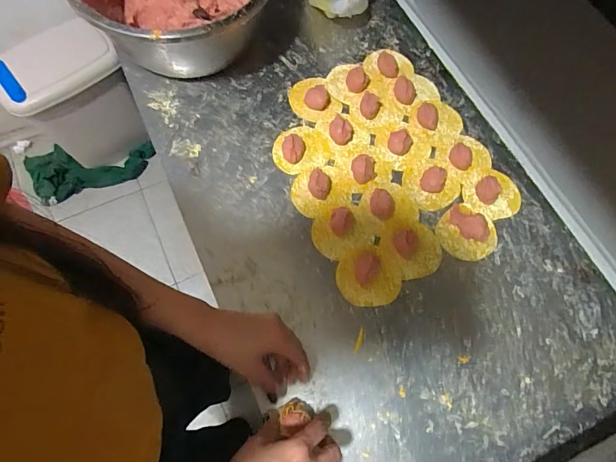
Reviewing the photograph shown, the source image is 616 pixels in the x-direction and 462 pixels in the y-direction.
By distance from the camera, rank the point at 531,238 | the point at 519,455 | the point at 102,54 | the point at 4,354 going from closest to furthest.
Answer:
the point at 4,354
the point at 519,455
the point at 531,238
the point at 102,54

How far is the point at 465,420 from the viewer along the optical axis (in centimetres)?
44.7

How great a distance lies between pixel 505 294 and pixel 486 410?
0.148 m

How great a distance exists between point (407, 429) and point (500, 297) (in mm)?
206

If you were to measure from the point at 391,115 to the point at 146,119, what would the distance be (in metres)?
0.379

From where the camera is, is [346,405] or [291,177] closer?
[346,405]

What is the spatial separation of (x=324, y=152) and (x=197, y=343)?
0.326 meters

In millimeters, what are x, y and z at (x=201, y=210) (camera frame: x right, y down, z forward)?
(-146, -28, 523)

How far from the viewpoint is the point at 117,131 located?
4.395ft

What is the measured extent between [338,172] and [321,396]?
303 mm

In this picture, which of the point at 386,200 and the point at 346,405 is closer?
the point at 346,405

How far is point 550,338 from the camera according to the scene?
1.583ft

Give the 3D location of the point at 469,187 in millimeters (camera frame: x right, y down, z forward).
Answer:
(233, -63, 552)

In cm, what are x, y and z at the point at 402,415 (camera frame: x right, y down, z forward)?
(11.0, 21.6, 44.6)

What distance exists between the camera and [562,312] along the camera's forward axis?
19.46 inches

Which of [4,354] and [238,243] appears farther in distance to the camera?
[238,243]

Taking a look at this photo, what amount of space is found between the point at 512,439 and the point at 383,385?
6.19 inches

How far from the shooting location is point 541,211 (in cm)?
54.4

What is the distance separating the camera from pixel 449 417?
1.469 feet

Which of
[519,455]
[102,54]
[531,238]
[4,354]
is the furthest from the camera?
[102,54]

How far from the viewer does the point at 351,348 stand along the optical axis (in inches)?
18.54

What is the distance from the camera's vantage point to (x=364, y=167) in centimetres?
53.7

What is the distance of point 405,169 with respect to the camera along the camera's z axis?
561 mm
